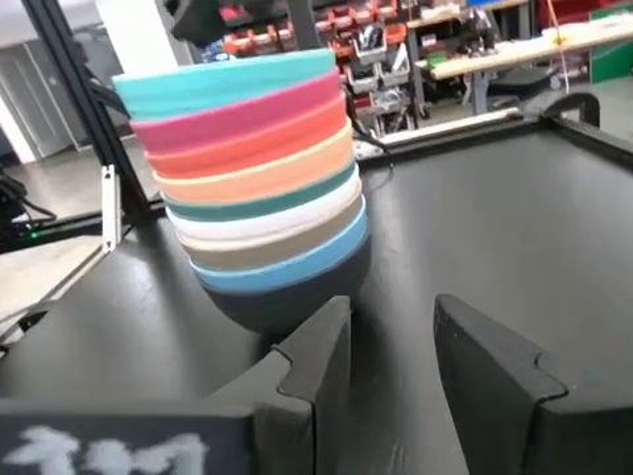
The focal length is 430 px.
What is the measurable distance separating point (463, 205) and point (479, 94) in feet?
8.466

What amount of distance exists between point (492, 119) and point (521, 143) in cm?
9.9

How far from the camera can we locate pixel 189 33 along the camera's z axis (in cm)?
41.8

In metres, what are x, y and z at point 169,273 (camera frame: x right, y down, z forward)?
(-0.183, 0.046, 0.556)

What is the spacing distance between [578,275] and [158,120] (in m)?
0.346

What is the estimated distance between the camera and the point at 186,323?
1.437ft

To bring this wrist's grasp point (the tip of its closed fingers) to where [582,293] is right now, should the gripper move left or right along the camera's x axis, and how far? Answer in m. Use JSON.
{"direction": "right", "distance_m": 0.197}

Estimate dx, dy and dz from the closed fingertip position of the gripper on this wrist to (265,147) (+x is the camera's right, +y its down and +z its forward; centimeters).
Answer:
(-4.9, -7.3, 15.1)

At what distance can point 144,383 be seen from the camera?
0.366 m

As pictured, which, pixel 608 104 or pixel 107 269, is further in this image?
pixel 608 104

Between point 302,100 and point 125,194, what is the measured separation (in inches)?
23.22

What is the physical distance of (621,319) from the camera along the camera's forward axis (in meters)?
0.297

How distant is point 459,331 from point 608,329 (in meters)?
0.282

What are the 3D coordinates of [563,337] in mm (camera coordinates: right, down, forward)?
(181, 73, 298)

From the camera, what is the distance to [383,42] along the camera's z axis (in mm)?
2205

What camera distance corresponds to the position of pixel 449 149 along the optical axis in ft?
2.468

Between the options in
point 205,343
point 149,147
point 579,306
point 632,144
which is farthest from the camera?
point 632,144

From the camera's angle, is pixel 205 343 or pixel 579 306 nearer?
pixel 579 306

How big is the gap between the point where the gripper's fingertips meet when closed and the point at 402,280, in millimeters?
316

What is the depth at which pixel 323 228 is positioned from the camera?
292mm

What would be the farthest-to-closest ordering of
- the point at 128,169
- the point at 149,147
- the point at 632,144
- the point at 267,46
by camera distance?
the point at 267,46, the point at 128,169, the point at 632,144, the point at 149,147

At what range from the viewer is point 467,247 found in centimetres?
43.6

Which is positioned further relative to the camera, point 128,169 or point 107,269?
point 128,169

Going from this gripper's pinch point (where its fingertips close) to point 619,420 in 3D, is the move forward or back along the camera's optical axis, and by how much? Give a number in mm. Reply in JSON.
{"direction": "back", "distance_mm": 67}

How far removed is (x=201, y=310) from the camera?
1.495ft

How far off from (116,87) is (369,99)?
7.266ft

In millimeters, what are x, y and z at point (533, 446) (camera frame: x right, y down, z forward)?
(30, 29, 57)
